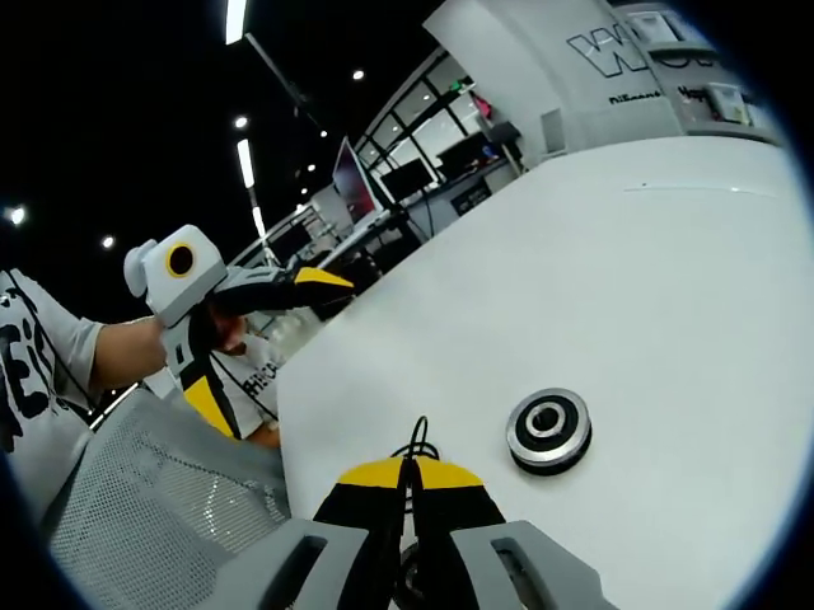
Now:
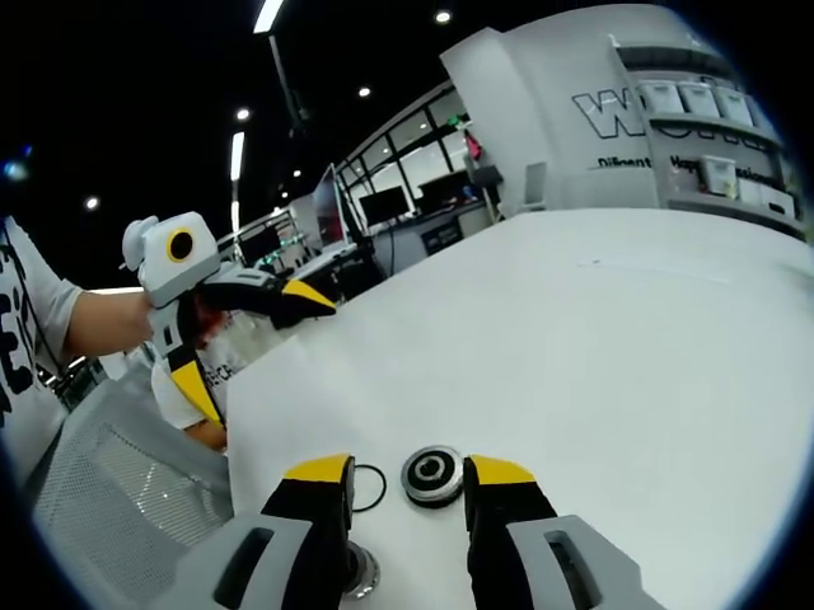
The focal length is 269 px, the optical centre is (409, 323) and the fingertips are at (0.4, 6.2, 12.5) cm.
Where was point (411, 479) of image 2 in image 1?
[521, 436]
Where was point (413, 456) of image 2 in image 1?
[521, 406]
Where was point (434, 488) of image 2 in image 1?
[553, 447]
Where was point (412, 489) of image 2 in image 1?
[523, 450]
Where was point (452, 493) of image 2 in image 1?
[578, 448]
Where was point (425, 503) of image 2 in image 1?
[541, 469]
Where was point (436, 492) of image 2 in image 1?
[558, 452]
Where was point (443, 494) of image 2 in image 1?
[567, 454]
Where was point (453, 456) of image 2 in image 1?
[574, 402]
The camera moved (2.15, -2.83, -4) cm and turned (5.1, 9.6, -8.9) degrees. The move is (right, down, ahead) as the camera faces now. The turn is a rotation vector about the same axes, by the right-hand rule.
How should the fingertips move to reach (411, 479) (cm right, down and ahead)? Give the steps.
Same point in image 1: (521, 436)
Lens distortion: too large to triangulate
Estimated depth ≈ 14.9 cm
Right of the camera ≈ 0.1 cm
Down from the camera ≈ 9.8 cm
Offset = (right, down, depth) - fingertips = (0.1, 9.8, 14.9) - (0.4, 6.2, 12.5) = (-0.3, 3.6, 2.4) cm
If I closed now, would that point be between the fingertips? no
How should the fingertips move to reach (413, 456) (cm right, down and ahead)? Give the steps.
Same point in image 1: (521, 406)
Lens distortion: too large to triangulate
Estimated depth ≈ 16.6 cm
Right of the camera ≈ 0.3 cm
Down from the camera ≈ 9.0 cm
Offset = (right, down, depth) - fingertips = (0.3, 9.0, 16.6) - (0.4, 6.2, 12.5) = (-0.1, 2.8, 4.1) cm
If I closed now, would that point be between the fingertips? no
